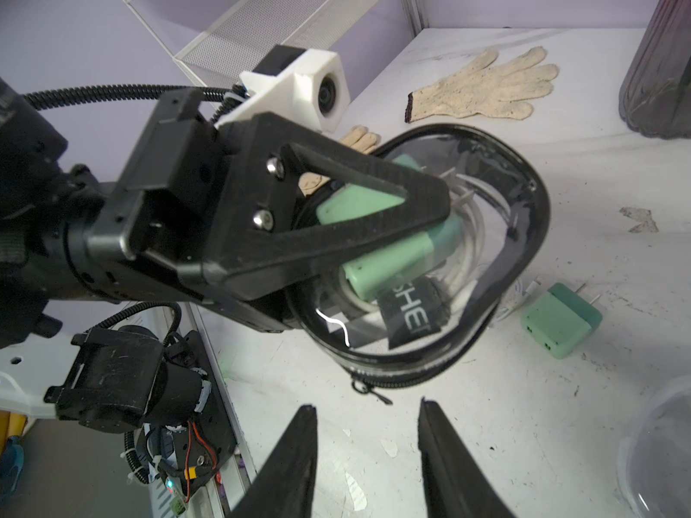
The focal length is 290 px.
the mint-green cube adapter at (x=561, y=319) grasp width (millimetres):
49
